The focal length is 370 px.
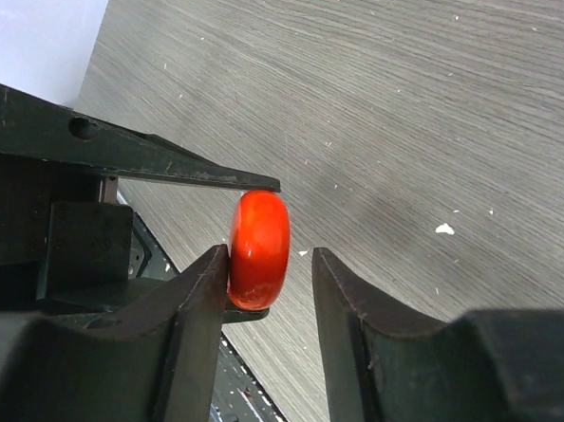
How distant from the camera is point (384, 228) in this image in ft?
0.823

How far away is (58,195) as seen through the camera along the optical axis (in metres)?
0.152

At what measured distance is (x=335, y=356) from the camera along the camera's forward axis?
93mm

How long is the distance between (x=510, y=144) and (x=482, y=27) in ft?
0.241

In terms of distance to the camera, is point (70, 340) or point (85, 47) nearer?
point (70, 340)

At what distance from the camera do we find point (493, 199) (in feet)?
0.691

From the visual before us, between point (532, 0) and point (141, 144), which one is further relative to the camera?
point (532, 0)

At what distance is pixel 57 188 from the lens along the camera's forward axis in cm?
15.1

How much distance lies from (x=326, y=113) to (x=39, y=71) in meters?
0.531

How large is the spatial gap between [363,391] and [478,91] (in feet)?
0.693

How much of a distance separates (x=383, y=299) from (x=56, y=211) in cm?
13.0

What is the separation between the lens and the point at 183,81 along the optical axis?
1.345 feet

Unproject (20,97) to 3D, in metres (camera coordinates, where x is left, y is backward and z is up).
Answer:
(0.081, -0.113, 0.035)

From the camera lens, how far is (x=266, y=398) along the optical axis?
30.4cm

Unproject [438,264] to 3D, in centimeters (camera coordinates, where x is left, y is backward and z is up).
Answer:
(-9.5, -22.7, -3.2)

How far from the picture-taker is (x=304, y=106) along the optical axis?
0.984ft

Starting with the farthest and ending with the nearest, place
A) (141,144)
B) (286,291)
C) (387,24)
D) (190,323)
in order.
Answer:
(286,291)
(387,24)
(141,144)
(190,323)

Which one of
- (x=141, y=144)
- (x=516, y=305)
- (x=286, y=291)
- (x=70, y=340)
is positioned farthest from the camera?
(x=286, y=291)

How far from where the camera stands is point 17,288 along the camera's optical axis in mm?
143

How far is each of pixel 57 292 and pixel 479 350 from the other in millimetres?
161

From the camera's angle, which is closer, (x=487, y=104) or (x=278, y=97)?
(x=487, y=104)

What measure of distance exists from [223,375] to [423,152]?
10.05 inches

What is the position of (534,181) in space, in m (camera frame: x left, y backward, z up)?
(-0.134, -0.199, 0.016)
